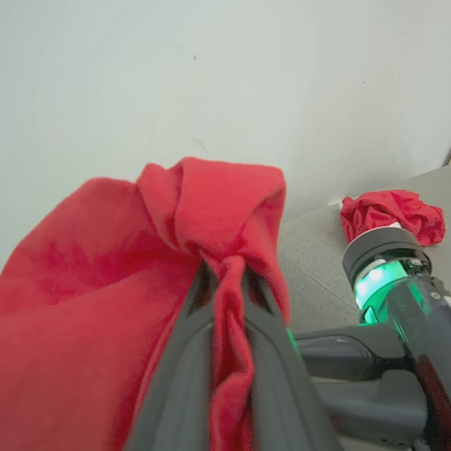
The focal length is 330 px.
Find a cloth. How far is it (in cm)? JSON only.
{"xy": [384, 207], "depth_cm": 53.4}
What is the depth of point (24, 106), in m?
0.494
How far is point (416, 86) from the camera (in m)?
1.103
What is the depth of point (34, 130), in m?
0.518
